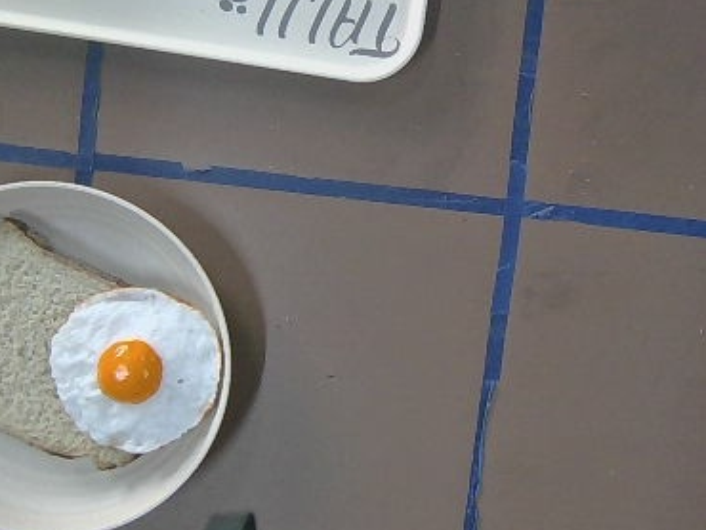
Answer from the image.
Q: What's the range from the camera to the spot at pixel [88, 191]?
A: 49.5 centimetres.
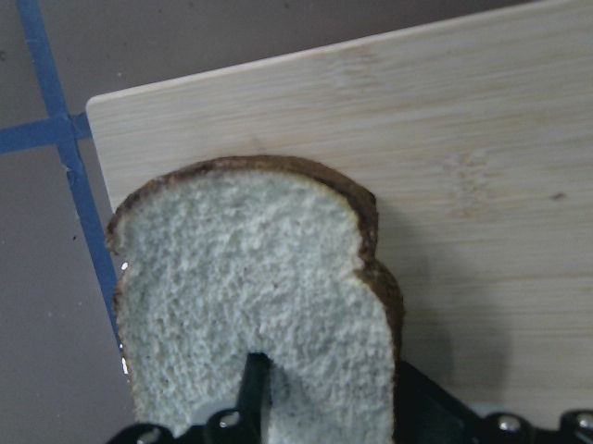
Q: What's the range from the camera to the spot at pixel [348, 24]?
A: 13.1 centimetres.
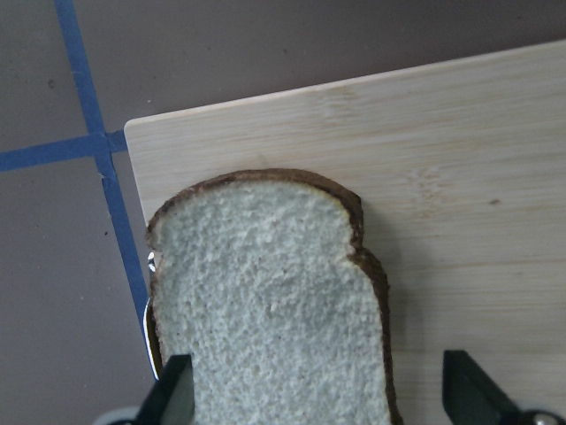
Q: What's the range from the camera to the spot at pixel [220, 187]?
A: 15.9 centimetres.
